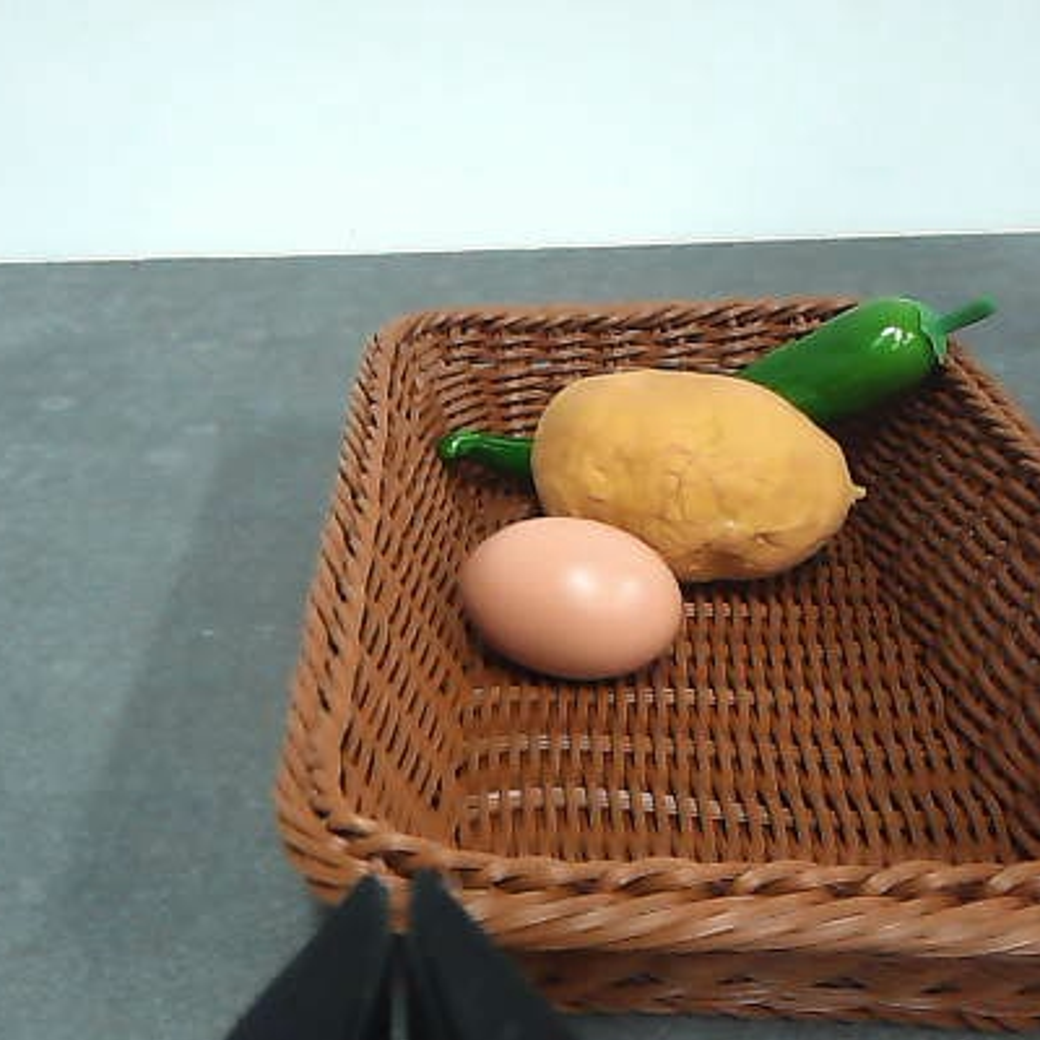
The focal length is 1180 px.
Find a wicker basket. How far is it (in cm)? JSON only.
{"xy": [903, 791], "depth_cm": 28.9}
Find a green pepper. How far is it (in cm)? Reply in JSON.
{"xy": [880, 349], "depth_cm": 36.9}
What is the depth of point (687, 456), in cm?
33.0
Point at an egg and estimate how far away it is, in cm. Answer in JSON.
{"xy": [568, 596], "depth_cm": 30.4}
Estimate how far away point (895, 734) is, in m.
0.31
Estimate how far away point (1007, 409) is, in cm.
34.5
